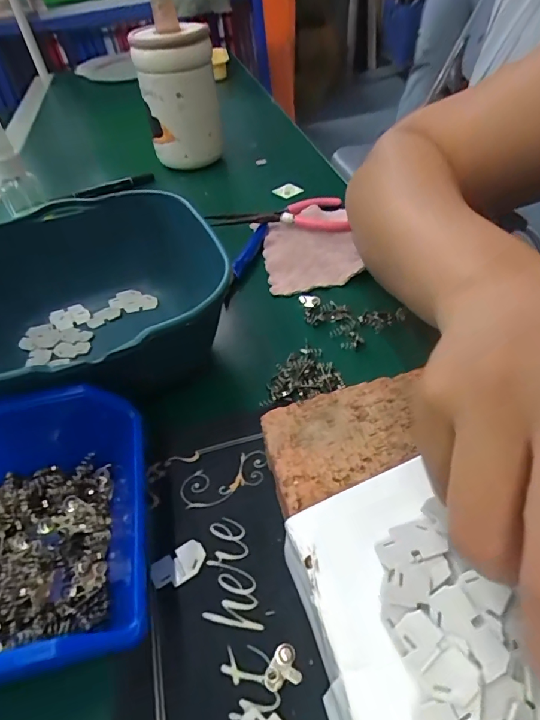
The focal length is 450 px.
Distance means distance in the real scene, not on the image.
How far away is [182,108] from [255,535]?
506 mm

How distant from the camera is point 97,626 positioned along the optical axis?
0.595 feet

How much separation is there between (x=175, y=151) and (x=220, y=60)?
53.3 cm

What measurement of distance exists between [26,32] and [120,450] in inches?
49.32

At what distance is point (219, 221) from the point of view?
1.363 ft

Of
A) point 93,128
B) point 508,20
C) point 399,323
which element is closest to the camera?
point 399,323

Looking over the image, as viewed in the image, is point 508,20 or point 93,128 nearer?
point 93,128

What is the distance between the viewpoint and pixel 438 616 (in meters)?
0.146

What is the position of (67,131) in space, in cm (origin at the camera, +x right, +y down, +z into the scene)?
(-40.3, -45.5, 89.8)

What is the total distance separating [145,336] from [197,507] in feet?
0.305

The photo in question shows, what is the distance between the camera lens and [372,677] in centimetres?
14.1

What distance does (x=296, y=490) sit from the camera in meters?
0.191

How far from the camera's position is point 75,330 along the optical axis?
0.343m

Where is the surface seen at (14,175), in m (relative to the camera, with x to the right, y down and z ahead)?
(-0.217, -0.156, 0.382)

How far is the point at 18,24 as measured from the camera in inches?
40.36

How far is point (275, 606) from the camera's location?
0.659ft

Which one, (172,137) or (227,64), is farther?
(227,64)

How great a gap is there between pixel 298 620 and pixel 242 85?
1122 millimetres

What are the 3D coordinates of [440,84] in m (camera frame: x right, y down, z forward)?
(0.513, -0.829, 1.357)

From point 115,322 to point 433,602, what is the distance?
0.286 metres

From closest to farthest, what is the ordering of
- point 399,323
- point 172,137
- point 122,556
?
point 122,556
point 399,323
point 172,137

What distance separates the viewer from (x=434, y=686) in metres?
0.134
